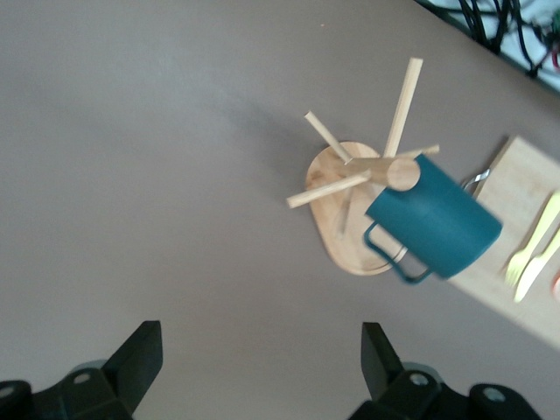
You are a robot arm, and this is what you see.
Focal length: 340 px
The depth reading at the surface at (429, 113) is 52 centimeters.
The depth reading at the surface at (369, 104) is 52 centimeters.
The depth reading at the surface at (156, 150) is 53 centimeters.
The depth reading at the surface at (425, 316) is 57 centimeters.
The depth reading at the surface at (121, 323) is 58 centimeters.
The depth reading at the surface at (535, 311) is 55 centimeters.
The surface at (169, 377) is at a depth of 59 centimeters.
